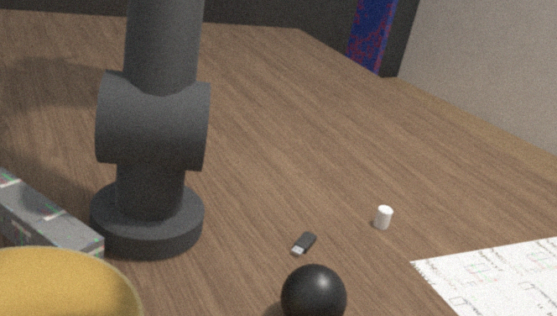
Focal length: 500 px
**Question:** Please give distance of the cylinder @ <382, 217> from the ball @ <314, 298>. Measure in mm. Leave out the unit.
**Answer:** 247

**Question:** Please tell me whether the ball @ <314, 298> or the cylinder @ <382, 217> is farther from the camera.
**Answer:** cylinder

**Question:** Report the depth value at the plug @ <304, 243>. Measure in mm. Leave out the unit.
**Answer:** 621

**Question:** The box @ <28, 214> and the point at <26, 38>: which one is nearer to the camera?
**Answer:** box @ <28, 214>

**Question:** i need the depth for the point at <453, 268>
Measure in mm. Leave out the unit.
**Answer:** 645

**Question:** How far off is the point at <171, 14> from whoever took this picture, in mm? Leave out the unit.
**Answer:** 491

